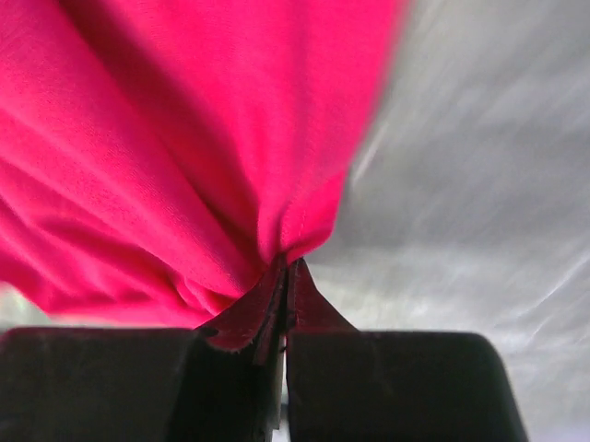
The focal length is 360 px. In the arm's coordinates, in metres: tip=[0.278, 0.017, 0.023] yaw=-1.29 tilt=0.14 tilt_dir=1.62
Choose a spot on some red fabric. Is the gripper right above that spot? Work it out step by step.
Red fabric: at (181, 135)
Where the gripper would land: (293, 245)
Gap right in the picture ≈ -0.038 m
Gap up in the picture ≈ 0.052 m
Picture right, in the arm's axes = (cos(yaw), sin(yaw)) = (cos(-1.29), sin(-1.29)) = (0.277, -0.961)
Picture up, in the arm's axes = (-sin(yaw), cos(yaw)) = (0.961, 0.277)
Move = gap right * picture right + gap up * picture up = -0.038 * (0.277, -0.961) + 0.052 * (0.961, 0.277) = (0.039, 0.051) m
Target = tip + move = (0.278, 0.017) + (0.039, 0.051) = (0.317, 0.068) m
Length of the move = sqrt(0.039^2 + 0.051^2) = 0.064 m
Lined up (within 0.02 m)? 0.064 >= 0.02, so no
